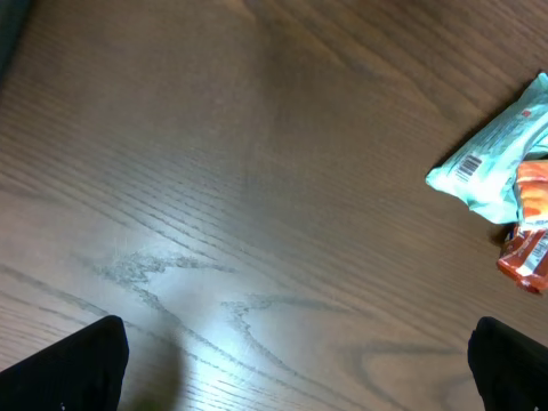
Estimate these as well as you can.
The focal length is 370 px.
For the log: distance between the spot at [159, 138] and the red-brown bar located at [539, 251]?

About 0.313 metres

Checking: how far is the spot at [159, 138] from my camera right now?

About 0.284 metres

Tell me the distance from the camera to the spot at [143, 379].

About 0.316 metres

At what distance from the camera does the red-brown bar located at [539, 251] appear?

About 0.285 metres

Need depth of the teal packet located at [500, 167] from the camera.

About 0.260 metres

